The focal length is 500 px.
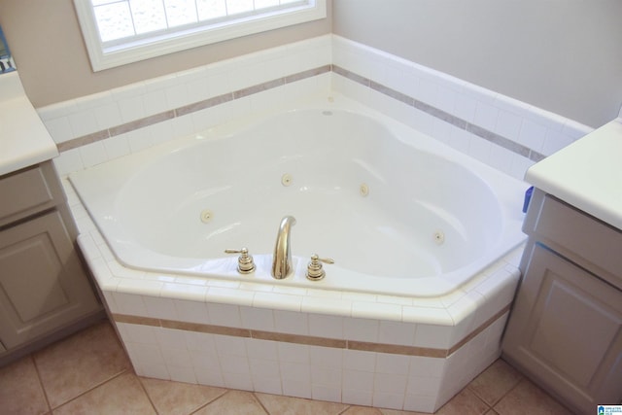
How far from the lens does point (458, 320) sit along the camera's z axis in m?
1.55

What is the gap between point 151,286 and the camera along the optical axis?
1680 millimetres

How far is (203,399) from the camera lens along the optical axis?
1905 mm

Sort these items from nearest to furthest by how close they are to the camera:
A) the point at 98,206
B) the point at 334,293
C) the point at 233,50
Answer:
the point at 334,293
the point at 98,206
the point at 233,50

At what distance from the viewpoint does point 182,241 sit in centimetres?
238

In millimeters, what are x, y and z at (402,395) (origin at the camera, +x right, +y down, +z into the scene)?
(327, 667, 1782)

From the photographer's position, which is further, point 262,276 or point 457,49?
point 457,49

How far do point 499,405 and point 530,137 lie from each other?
103cm

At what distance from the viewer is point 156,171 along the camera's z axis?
2.31 metres

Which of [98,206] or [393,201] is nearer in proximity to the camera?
[98,206]

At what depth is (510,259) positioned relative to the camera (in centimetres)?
175

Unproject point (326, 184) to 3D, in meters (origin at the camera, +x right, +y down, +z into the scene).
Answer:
(0.08, -0.13, 2.79)

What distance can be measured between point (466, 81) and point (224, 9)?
3.89 ft

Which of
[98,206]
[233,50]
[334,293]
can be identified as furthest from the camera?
[233,50]

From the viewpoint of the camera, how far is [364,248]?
243 centimetres

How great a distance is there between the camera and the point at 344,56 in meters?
2.69

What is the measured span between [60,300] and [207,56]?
1260mm

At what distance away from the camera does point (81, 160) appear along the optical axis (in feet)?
7.28

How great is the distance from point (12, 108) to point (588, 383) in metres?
2.28

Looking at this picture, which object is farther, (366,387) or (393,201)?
(393,201)

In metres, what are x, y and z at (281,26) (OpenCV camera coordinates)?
(-0.15, -0.91, 2.52)

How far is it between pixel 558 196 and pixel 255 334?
3.45ft

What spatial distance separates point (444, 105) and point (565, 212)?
95 centimetres
